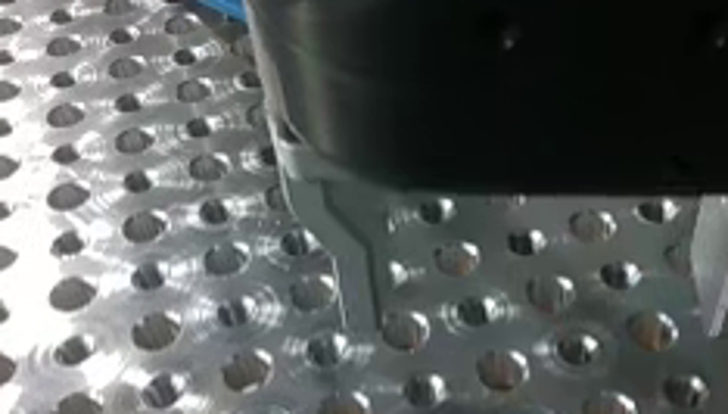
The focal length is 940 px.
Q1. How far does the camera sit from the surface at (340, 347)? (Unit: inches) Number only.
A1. 6.8

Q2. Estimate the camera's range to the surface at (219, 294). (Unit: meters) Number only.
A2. 0.184

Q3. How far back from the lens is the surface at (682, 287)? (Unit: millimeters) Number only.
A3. 172

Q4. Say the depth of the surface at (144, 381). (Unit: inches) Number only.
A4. 6.8

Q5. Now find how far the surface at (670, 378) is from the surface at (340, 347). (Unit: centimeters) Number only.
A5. 5.9

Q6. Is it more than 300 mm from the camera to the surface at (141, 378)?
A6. Nope.

